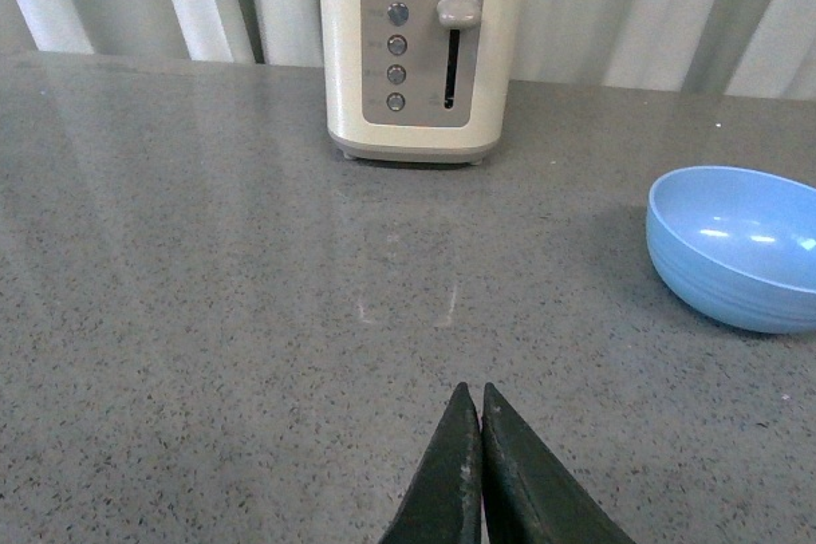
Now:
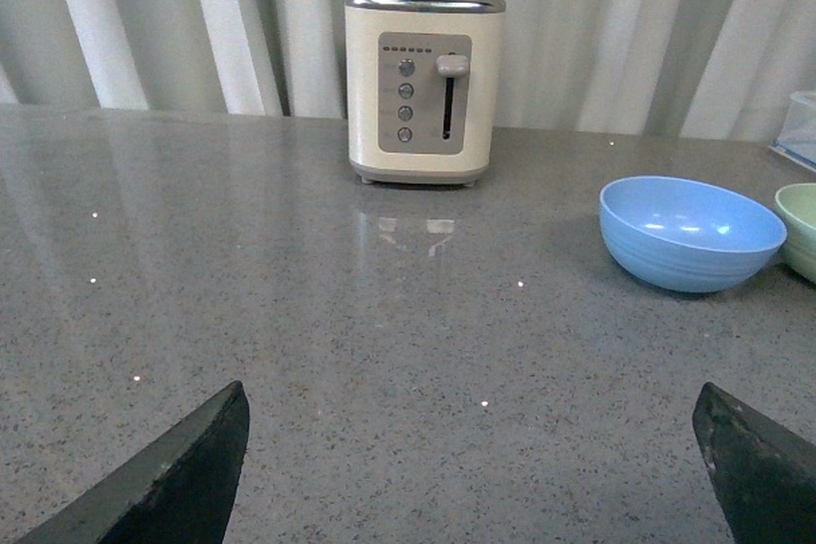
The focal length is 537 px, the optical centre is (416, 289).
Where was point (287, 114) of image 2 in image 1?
[260, 61]
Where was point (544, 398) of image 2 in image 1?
hidden
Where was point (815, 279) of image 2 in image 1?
out of view
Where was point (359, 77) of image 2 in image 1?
[337, 25]
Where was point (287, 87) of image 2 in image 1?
[259, 29]
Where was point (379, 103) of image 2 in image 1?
[363, 61]
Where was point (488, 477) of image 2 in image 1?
out of view
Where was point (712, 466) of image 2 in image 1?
on the gripper
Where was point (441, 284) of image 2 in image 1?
[439, 314]
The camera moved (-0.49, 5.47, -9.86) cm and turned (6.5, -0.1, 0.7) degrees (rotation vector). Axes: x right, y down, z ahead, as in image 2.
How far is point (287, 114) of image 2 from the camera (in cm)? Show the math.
In image 1: (260, 61)
Lens distortion: small
Without the rotation = (260, 61) rotated by (-6.5, 0.1, -0.7) degrees = (265, 132)
Shift in x = 265 - 287 = -22 px
Pixels from centre = 265 - 416 = -151 px
Depth = (focal length * move right - pixels from centre * move ahead) / shift = (537 * (-0.49) - (-151) * (-9.86)) / (-22) = (-263.13 - 1488.86) / (-22) = -1751.99 / (-22) = 79.6 cm
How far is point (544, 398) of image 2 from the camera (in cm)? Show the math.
In image 1: hidden, so can't triangulate
Depth: about 31.5 cm
